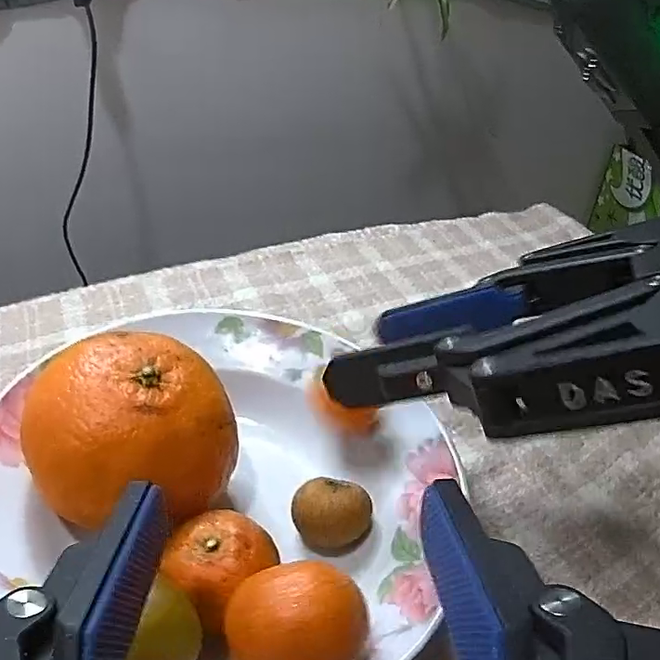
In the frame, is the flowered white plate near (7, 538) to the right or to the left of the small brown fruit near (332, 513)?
left
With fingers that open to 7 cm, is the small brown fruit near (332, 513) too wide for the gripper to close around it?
no
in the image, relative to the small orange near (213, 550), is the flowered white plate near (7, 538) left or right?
left
